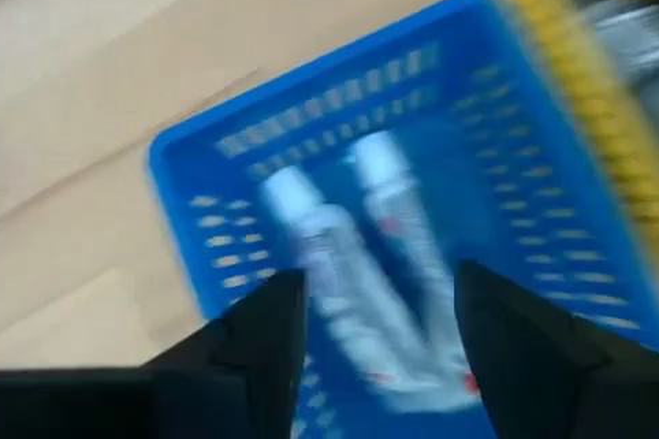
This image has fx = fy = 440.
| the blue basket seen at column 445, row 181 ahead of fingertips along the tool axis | 0.067 m |
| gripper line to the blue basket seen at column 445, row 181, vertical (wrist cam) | 0.003 m up |
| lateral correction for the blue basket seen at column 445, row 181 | right |
